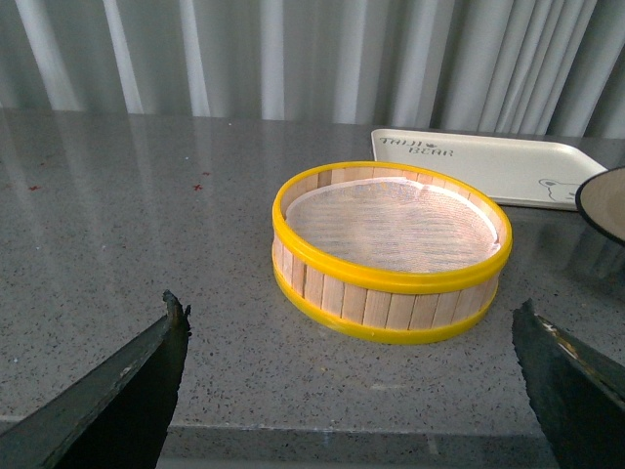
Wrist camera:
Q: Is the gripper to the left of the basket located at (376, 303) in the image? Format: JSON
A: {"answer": true}
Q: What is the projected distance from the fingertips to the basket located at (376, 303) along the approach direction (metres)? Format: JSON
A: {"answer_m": 0.15}
